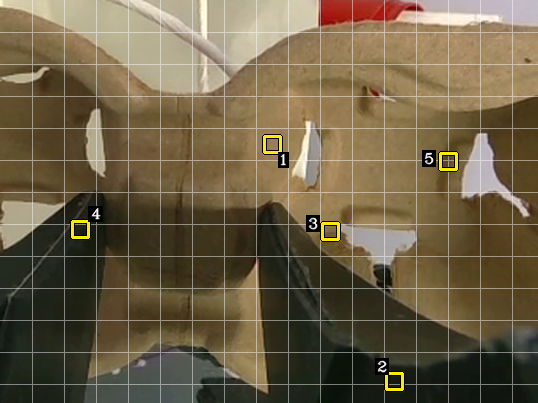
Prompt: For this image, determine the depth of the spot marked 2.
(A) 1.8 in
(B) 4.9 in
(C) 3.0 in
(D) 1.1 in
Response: A

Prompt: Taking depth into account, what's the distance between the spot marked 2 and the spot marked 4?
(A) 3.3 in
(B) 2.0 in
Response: A

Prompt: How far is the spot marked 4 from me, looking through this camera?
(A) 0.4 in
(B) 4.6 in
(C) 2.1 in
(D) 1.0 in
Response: B

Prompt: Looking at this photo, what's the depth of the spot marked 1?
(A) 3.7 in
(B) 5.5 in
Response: B

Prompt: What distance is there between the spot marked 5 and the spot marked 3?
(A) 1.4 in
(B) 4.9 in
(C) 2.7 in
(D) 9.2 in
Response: A

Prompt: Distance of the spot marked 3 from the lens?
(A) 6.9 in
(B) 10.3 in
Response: A

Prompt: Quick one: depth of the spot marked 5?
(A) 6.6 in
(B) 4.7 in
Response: A

